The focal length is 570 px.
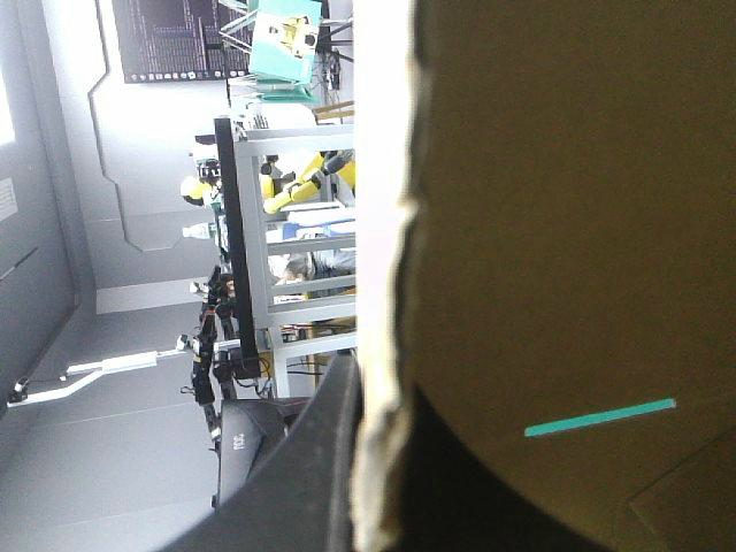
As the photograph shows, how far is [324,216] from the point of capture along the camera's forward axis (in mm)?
3766

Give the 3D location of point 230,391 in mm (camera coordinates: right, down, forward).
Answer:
(-459, 497, 1971)

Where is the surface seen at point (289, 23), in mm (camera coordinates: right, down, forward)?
(-391, -1184, 3012)

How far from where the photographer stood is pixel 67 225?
201.01 inches

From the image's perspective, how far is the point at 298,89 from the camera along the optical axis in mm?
3357

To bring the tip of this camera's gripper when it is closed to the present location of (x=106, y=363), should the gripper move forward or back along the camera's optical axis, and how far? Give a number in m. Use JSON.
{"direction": "forward", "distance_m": 2.047}

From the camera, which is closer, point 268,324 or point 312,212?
point 268,324

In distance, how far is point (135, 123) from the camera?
16.545 feet

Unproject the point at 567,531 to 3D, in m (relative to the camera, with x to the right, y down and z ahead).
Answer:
(0.021, 0.030, 0.060)

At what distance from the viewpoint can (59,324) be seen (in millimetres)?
4945

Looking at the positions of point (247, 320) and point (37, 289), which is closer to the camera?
point (247, 320)

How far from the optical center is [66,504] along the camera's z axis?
319.2 cm

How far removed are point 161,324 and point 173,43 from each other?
2.486m

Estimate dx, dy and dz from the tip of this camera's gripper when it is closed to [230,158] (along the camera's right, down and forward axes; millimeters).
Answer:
(-396, -299, 1571)

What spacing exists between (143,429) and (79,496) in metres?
0.528

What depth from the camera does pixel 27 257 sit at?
4.493m

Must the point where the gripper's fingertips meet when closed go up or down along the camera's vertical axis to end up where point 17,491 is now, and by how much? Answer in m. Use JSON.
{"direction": "down", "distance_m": 1.358}

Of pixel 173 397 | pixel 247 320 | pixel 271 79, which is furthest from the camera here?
pixel 173 397

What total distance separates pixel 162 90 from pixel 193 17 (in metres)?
0.679

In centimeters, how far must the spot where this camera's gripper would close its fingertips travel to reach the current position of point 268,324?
183.7

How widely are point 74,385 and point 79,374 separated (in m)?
0.053

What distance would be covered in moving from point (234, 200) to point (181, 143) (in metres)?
3.755

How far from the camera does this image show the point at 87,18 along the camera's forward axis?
4.770m

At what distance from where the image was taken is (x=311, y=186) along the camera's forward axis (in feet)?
11.256

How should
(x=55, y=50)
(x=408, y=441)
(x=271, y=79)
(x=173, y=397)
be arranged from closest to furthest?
(x=408, y=441) → (x=271, y=79) → (x=173, y=397) → (x=55, y=50)

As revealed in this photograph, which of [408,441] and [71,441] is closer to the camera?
[408,441]

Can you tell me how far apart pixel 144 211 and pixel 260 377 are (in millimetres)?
3767
